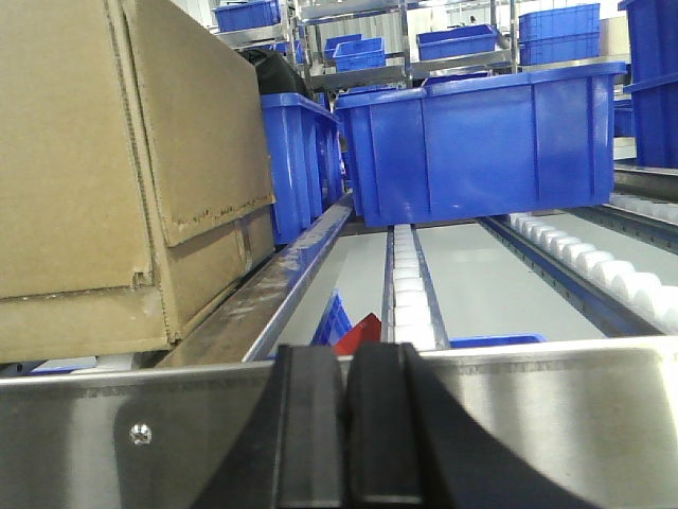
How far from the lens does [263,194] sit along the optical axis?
0.55 metres

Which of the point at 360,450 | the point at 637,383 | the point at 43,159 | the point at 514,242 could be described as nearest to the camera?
the point at 360,450

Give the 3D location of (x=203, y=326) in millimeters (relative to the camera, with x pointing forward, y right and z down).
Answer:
(300, -76, 51)

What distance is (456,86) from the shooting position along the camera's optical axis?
653mm

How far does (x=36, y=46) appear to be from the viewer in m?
0.27

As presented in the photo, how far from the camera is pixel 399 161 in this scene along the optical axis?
69.1cm

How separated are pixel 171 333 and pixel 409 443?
25.2cm

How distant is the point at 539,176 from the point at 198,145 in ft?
1.55

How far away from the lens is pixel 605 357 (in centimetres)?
18.1

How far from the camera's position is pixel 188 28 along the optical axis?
0.37m

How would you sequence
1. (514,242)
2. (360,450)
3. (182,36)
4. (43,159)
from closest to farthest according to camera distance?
1. (360,450)
2. (43,159)
3. (182,36)
4. (514,242)

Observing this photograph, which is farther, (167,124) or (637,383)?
(167,124)

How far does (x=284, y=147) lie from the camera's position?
1.991 feet

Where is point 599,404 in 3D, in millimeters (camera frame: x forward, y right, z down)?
(182, 90, 58)

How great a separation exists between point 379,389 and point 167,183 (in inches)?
9.62

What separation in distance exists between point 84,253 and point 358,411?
25.2 centimetres

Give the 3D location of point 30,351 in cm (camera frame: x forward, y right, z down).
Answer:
(31.3, -18.2, 6.8)

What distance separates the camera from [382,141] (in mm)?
687

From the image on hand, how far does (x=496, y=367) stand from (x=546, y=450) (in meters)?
0.03

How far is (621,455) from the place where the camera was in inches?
7.11

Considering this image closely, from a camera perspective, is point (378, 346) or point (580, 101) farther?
point (580, 101)

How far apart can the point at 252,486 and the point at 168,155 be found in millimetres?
272
